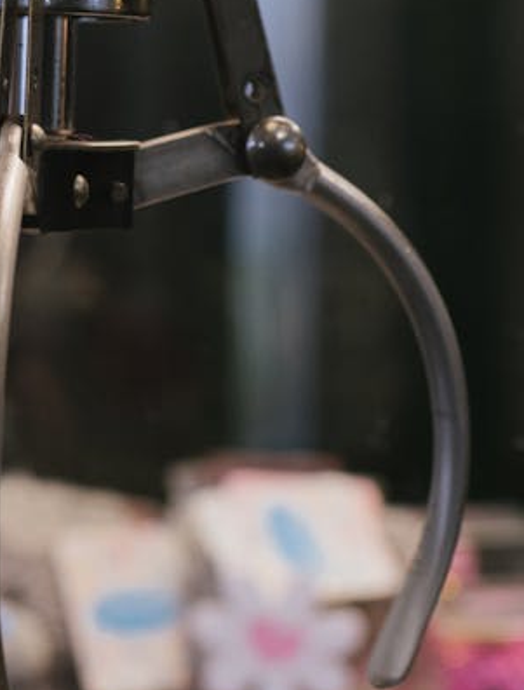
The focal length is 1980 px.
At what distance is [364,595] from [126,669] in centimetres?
10

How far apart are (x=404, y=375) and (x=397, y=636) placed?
1.78ft

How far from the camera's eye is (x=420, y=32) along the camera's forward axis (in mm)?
926

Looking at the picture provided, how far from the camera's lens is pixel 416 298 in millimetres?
354

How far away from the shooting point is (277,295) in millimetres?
935

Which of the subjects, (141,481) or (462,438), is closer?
(462,438)

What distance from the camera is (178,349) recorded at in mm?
918

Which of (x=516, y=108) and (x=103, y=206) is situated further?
(x=516, y=108)

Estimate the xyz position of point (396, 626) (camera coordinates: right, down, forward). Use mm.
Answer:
(24, 49, 355)

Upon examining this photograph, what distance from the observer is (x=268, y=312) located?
3.06 ft

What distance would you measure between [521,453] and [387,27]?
0.69ft

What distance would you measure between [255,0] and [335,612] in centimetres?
48

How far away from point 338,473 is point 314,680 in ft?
0.33

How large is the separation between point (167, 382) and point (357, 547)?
136 millimetres

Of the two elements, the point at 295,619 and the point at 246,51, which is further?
the point at 295,619

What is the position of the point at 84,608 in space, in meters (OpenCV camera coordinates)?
(-0.07, 0.11, 0.82)

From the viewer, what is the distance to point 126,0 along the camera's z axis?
1.09 ft

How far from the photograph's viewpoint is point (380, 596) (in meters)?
0.81

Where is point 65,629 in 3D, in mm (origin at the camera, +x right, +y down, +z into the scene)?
(-80, 115, 816)

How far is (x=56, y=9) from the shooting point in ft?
1.07

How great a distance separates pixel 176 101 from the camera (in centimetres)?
87
